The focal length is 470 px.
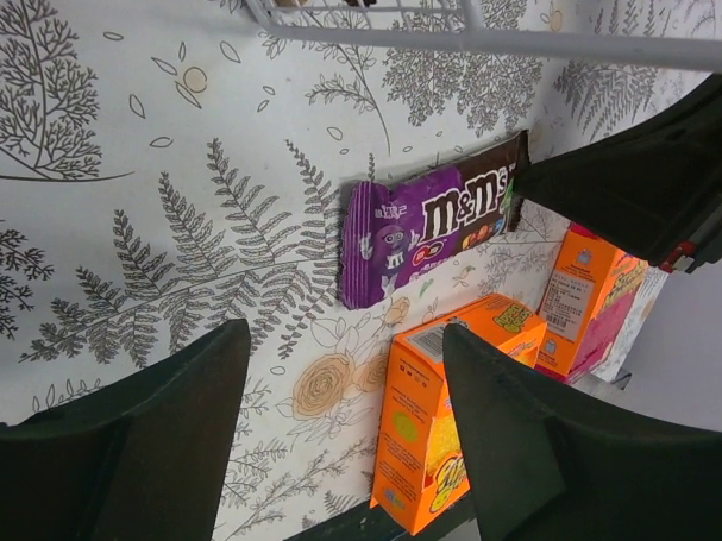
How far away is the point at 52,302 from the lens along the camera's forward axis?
0.137 m

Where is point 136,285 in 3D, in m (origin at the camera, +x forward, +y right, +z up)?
(0.153, -0.075, -0.005)

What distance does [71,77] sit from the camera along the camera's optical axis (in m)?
0.119

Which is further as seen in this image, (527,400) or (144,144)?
(144,144)

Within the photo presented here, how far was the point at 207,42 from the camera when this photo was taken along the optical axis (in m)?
0.137

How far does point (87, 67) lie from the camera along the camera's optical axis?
4.72 inches

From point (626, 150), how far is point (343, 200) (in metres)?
0.151

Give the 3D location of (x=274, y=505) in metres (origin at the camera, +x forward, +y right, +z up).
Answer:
(0.257, -0.049, -0.132)

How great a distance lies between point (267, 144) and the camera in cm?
16.4

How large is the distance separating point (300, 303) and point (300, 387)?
0.049 metres

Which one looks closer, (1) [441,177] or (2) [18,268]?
(2) [18,268]

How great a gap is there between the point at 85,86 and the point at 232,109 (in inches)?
1.71

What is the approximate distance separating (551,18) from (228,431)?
25.2cm

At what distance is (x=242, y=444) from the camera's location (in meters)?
0.218

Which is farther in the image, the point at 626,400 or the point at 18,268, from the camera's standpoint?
the point at 626,400

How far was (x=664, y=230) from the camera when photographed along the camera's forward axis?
0.243 m

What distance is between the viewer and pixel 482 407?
0.103 m

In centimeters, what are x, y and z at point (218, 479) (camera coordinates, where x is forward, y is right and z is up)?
(11.5, -3.6, -5.2)

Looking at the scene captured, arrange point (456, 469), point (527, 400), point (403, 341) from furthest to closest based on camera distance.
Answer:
point (456, 469) > point (403, 341) > point (527, 400)

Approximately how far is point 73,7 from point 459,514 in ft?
1.727

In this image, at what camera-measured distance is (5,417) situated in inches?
5.57

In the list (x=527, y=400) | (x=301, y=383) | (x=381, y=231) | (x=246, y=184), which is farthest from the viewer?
(x=301, y=383)

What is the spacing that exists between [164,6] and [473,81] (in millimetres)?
147
